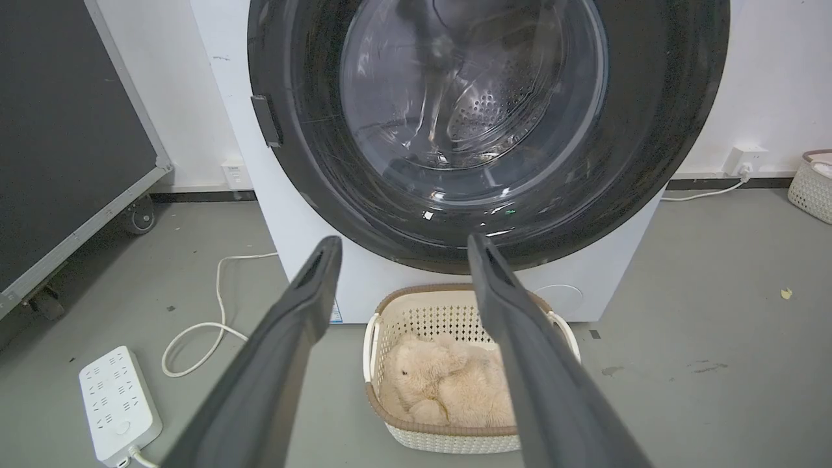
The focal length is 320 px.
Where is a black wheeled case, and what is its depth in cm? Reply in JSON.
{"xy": [71, 149], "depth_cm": 74.8}
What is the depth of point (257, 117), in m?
0.367
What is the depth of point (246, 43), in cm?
35.2
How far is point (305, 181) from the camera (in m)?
0.420
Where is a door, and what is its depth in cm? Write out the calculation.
Location: (657, 149)
Edge pixels: (264, 137), (697, 137)
Apparent size = 697 - 264 = 433 px
Real size: about 48.2 cm
Distance from the camera = focal length * real size / apparent size = 320 * 48.2 / 433 = 35.6 cm
